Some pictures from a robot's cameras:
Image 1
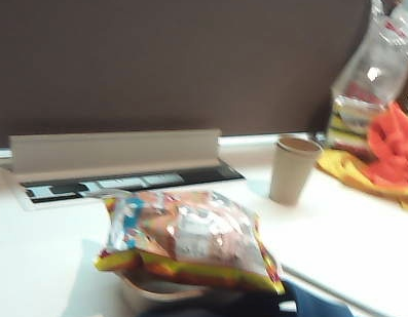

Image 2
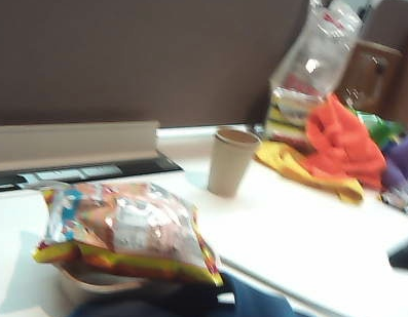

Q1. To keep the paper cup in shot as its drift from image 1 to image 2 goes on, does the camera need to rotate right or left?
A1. left

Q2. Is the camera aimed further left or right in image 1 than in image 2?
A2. left

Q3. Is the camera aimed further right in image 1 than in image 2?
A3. no

